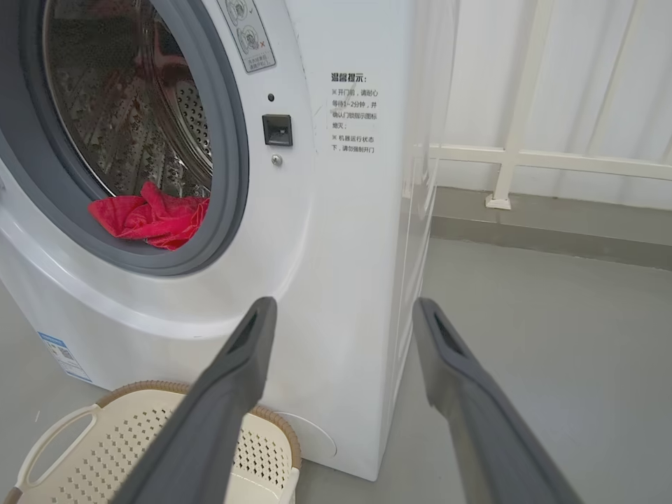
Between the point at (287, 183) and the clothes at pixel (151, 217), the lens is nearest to the point at (287, 183).
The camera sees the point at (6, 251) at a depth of 453 mm.
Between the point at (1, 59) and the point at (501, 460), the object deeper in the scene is the point at (1, 59).
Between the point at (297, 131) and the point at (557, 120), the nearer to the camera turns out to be the point at (297, 131).
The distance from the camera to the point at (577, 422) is 542 mm.
